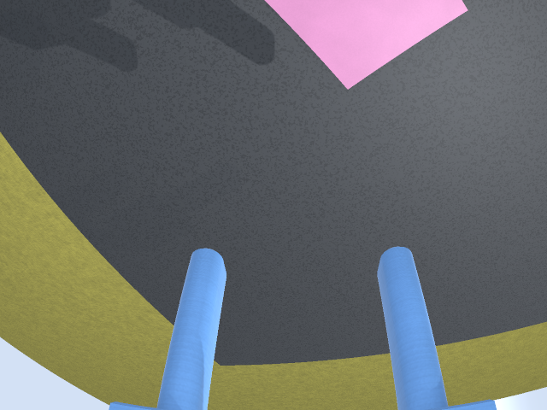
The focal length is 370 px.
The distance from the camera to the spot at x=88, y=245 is 182.0 centimeters.
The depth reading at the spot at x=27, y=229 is 179.9 centimeters.
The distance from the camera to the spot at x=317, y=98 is 22.9 centimeters.
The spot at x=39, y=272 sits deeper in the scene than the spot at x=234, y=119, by 187.1 centimeters.
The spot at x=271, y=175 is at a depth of 27.7 centimeters.
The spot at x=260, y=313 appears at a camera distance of 42.4 centimeters.
